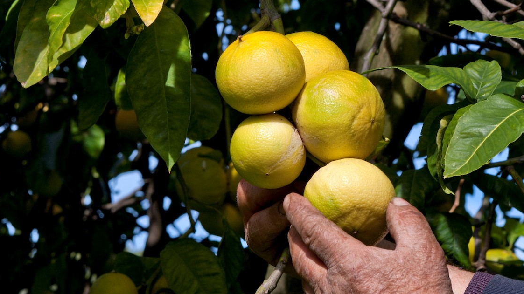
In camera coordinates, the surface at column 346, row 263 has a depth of 665 millimeters.
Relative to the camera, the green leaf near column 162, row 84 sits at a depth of 731 millimeters.
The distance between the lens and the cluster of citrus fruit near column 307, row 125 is 686 millimeters.
